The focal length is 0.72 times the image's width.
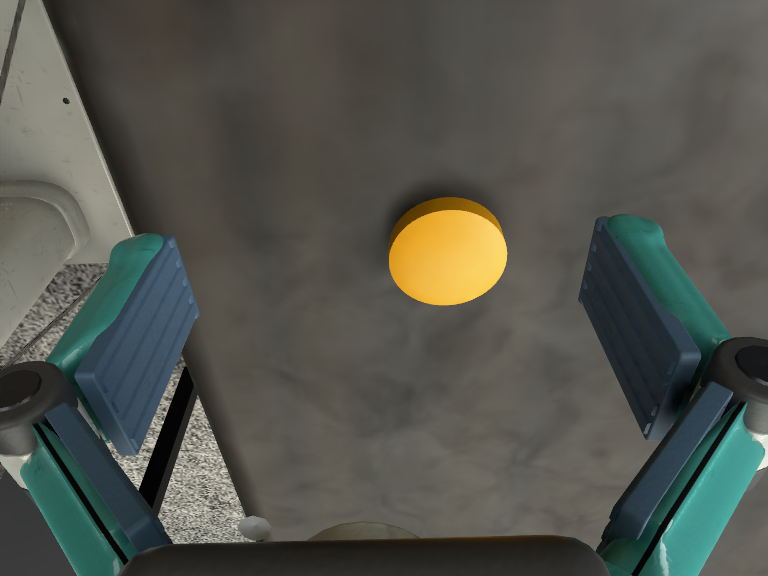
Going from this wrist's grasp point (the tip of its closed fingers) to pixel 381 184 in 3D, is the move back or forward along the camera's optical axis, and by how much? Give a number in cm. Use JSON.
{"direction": "forward", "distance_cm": 4.5}

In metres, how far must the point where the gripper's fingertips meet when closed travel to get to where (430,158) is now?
0.055

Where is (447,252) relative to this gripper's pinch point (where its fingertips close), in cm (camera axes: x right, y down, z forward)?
(2.1, -0.6, 4.9)

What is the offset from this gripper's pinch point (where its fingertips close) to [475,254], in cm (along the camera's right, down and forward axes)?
(3.0, -0.6, 4.9)

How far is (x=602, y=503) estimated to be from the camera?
0.304 metres

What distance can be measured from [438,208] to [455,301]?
0.038m

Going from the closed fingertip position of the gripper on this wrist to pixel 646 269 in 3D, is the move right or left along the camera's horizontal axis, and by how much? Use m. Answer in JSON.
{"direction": "right", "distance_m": 0.051}

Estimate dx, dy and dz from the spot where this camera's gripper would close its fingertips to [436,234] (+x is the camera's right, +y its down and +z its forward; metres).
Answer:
(0.017, -0.012, 0.044)

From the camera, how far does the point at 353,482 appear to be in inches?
11.43

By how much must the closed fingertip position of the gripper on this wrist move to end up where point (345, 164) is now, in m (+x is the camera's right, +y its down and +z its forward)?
(-0.012, -0.033, 0.041)

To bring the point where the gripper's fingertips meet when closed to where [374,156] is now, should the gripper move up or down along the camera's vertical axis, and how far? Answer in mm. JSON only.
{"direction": "up", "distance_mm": 35}

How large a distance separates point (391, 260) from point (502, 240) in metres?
0.037

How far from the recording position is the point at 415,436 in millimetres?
266

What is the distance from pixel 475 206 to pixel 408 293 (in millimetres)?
39

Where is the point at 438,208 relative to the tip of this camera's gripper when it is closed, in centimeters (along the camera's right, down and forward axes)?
(1.7, -2.0, 4.3)

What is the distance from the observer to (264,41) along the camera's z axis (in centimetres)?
15.4

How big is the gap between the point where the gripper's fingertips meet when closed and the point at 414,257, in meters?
0.051

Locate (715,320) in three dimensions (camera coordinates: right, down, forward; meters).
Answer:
(0.059, 0.006, 0.100)

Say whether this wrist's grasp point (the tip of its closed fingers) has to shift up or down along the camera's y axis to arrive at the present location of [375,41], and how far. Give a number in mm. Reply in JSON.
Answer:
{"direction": "up", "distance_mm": 62}

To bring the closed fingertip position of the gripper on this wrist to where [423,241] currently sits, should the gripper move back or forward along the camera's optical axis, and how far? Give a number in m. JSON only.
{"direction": "forward", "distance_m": 0.046}
